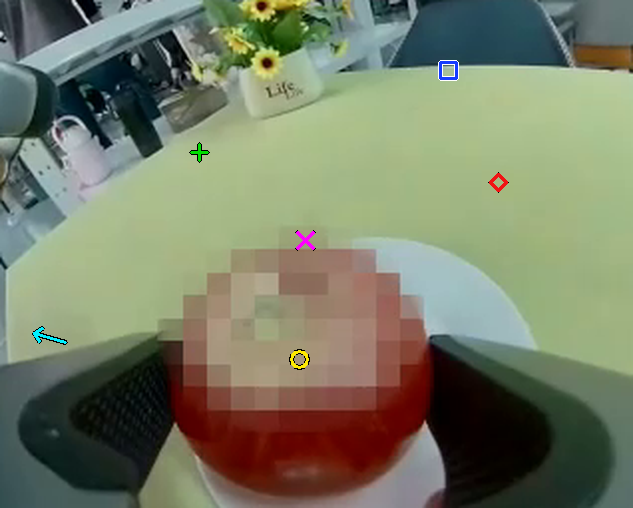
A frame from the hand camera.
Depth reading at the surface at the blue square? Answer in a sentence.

The estimated depth of the surface at the blue square from the camera is 35.3cm.

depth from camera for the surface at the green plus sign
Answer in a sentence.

The camera depth at the surface at the green plus sign is 38.5cm.

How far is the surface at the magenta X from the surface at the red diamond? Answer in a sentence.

The estimated distance from the surface at the red diamond to the surface at the magenta X is 14.5cm.

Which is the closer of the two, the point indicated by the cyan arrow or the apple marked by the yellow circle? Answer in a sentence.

Comparing the point indicated by the cyan arrow and the apple marked by the yellow circle, the smaller distance from the camera belongs to the apple marked by the yellow circle.

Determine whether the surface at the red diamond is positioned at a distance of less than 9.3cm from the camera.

No.

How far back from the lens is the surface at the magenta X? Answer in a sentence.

Seen from the camera, the surface at the magenta X lies at a depth of 20.9cm.

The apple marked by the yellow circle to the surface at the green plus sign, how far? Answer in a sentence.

The 3D distance between the apple marked by the yellow circle and the surface at the green plus sign comes to 40.0cm.

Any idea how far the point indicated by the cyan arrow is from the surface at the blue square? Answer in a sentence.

The distance separating the point indicated by the cyan arrow and the surface at the blue square is roughly 57.5cm.

